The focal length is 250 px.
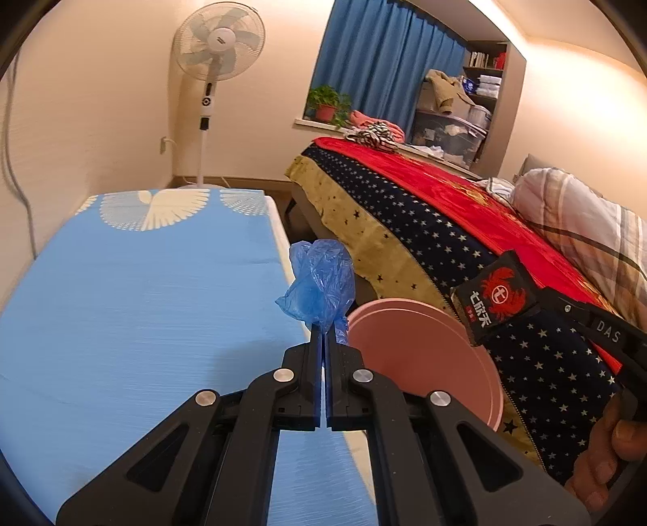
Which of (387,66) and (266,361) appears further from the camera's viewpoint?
(387,66)

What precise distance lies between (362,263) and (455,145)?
202.3 cm

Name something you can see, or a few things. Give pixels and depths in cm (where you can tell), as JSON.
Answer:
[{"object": "white standing fan", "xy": [219, 45]}, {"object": "potted plant", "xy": [326, 103], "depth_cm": 152.6}]

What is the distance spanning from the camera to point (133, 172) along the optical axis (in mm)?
672

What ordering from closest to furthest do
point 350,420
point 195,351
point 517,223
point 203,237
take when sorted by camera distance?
point 350,420 → point 195,351 → point 203,237 → point 517,223

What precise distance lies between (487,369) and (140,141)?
3.945ft

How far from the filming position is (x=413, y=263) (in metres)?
0.45

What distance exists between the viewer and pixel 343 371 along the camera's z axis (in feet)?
0.28

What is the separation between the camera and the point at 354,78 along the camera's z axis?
1810 millimetres

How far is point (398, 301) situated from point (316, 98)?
164.8 centimetres

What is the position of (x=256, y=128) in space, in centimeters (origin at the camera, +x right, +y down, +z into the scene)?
(-40.6, -82.3, 131.3)

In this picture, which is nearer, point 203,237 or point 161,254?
point 161,254

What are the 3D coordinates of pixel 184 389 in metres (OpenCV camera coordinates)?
(-0.124, 0.110, 0.176)

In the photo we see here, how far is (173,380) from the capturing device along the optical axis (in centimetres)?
17.9

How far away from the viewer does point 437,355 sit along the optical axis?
36.7cm

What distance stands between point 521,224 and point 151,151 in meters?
1.46

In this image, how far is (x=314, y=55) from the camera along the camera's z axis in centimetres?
113.2

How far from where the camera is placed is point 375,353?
0.40 meters
